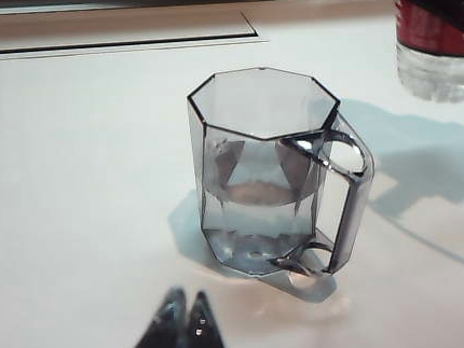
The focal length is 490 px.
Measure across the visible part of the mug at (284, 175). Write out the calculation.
Physical span ≈ 12.2 cm
Opposite edges: (273, 69), (295, 272)
Apparent span = √((295 − 273)² + (272 − 69)²) = 204 px
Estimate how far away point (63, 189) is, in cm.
37.0
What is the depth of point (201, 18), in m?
0.695
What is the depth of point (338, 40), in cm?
62.6
